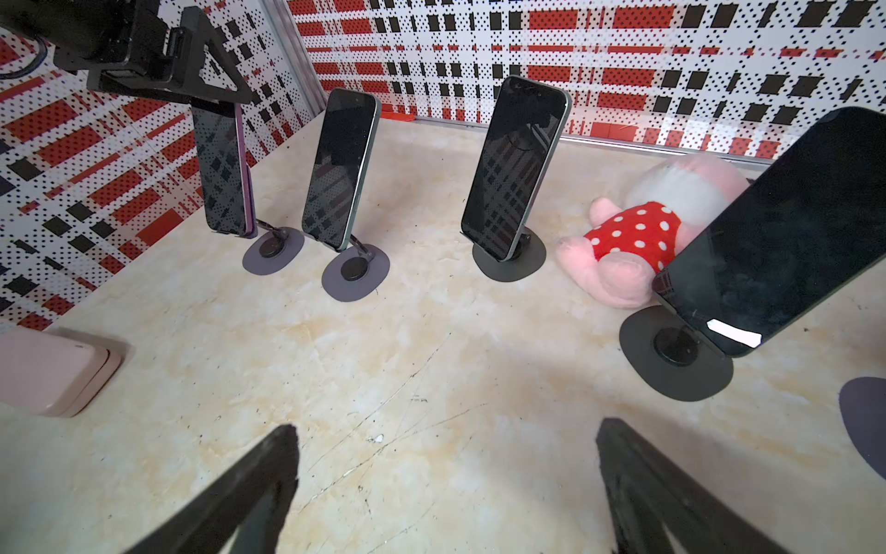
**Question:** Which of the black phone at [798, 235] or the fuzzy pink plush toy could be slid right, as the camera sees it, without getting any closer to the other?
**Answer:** the black phone

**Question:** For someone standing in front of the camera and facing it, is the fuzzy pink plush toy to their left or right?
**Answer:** left

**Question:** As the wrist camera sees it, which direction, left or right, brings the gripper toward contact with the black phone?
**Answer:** right

